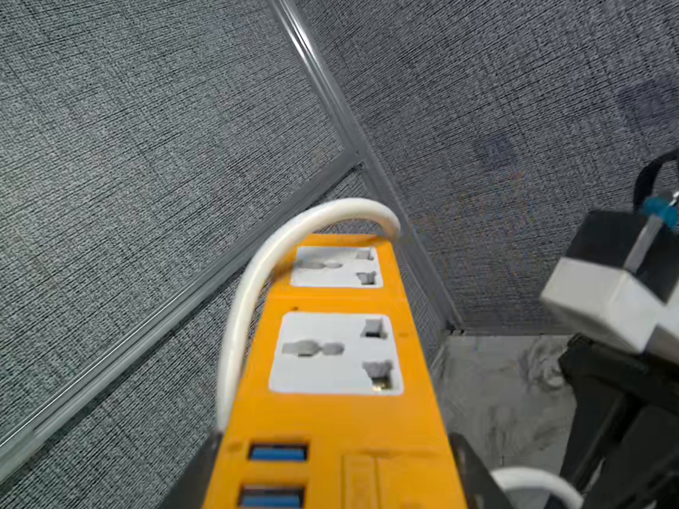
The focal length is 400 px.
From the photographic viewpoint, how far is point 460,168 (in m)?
0.793

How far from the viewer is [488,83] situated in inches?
26.65

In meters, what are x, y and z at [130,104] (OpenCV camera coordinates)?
(-0.321, -0.217, 0.592)

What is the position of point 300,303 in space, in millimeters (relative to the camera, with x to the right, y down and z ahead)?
(-11, 13, 115)

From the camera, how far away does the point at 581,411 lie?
20.7 cm

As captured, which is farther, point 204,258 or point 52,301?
point 204,258

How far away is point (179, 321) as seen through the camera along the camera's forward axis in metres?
0.620

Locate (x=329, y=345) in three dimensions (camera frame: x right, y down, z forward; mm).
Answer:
(-3, 21, 101)

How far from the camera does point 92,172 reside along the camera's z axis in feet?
1.797

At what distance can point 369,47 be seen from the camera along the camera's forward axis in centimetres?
75.2

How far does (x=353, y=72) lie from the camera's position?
800mm

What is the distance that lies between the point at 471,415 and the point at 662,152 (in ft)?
1.636

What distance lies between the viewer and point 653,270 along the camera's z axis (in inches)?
6.35

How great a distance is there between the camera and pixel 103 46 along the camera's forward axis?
22.60 inches

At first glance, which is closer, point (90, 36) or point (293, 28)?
point (90, 36)

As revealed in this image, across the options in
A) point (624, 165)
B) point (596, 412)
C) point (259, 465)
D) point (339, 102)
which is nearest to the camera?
point (259, 465)

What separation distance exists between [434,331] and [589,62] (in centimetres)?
60.9

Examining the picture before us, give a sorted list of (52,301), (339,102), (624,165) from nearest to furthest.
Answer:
(52,301) → (624,165) → (339,102)

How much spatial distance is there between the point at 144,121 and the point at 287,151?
0.264 m

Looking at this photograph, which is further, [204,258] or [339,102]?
[339,102]

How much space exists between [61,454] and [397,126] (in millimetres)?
740

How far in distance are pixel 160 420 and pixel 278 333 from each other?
588mm

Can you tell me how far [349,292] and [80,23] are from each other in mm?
667
